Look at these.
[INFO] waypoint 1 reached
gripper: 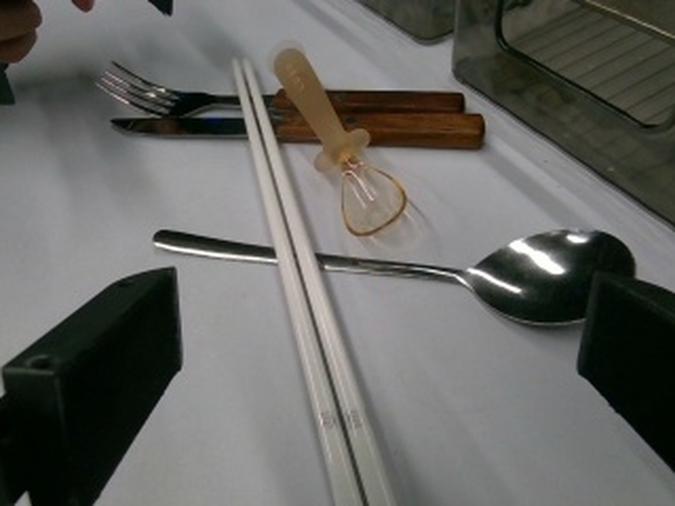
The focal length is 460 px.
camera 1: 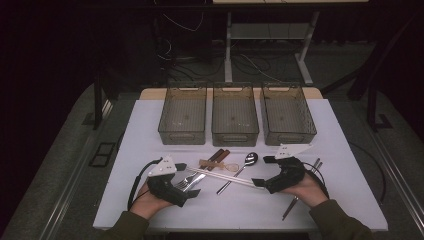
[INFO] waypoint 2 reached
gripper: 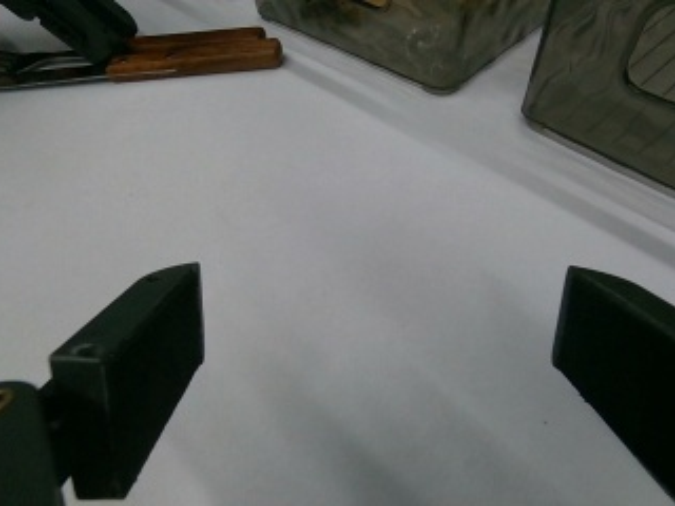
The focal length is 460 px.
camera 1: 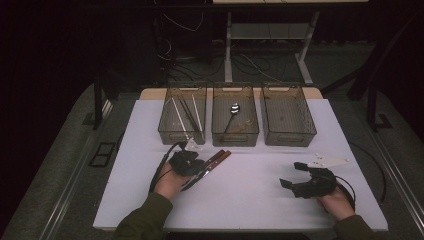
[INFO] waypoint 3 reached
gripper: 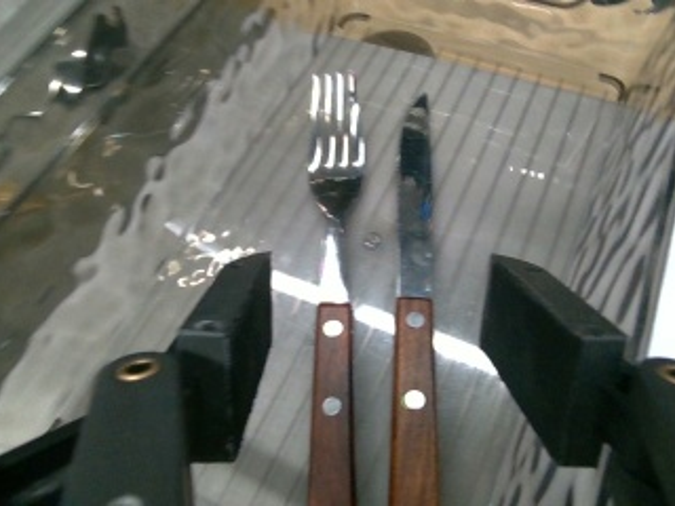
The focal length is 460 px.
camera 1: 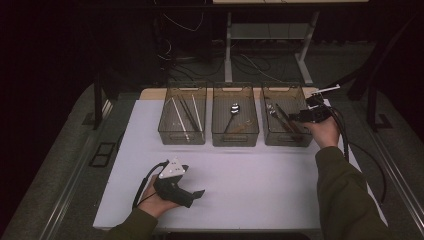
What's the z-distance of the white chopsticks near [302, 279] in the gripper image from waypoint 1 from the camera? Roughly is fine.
181 millimetres
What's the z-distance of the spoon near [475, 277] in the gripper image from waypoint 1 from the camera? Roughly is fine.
166 millimetres
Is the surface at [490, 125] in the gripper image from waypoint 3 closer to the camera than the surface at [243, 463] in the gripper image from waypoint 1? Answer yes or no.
No
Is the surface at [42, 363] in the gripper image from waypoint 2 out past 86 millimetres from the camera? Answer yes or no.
Yes
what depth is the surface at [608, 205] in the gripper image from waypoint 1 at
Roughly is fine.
179 millimetres
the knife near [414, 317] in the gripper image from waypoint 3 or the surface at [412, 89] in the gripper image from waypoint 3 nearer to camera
The knife near [414, 317] in the gripper image from waypoint 3
